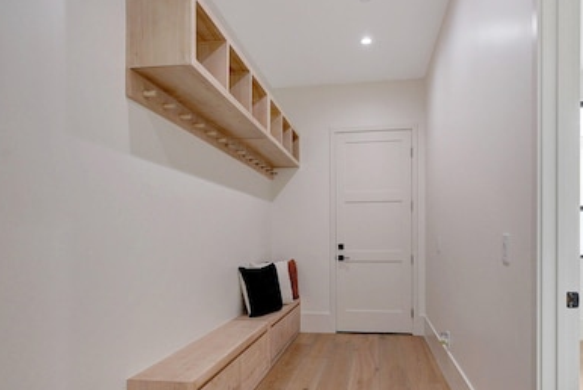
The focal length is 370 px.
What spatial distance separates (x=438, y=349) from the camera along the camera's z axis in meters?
2.89

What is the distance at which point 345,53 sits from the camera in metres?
3.69

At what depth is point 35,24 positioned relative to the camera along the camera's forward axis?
1423 mm

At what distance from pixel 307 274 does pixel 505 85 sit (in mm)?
3035

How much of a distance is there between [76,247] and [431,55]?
3.43 meters

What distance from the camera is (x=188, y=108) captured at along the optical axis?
92.6 inches

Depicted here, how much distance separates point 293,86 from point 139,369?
3492mm

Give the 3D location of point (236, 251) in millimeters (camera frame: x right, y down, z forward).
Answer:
(-462, 509, 3188)

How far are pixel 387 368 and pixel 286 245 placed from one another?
1849 millimetres

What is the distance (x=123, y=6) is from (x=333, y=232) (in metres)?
2.88

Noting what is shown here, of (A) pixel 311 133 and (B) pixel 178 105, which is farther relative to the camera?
(A) pixel 311 133

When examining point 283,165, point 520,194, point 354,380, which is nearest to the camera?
point 520,194

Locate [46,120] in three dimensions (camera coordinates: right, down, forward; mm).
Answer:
(-856, -248, 1425)

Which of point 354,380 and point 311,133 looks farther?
point 311,133

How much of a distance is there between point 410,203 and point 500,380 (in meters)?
2.71

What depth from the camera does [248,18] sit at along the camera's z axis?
10.6ft

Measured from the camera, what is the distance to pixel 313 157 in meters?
4.31

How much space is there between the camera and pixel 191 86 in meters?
2.04

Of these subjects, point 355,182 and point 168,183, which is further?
point 355,182

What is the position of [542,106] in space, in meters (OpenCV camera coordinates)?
(0.83, -0.29, 1.20)

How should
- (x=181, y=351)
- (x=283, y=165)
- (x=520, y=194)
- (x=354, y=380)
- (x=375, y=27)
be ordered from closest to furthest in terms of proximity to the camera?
(x=520, y=194), (x=181, y=351), (x=354, y=380), (x=375, y=27), (x=283, y=165)

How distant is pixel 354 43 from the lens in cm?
350

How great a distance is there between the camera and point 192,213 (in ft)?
8.00
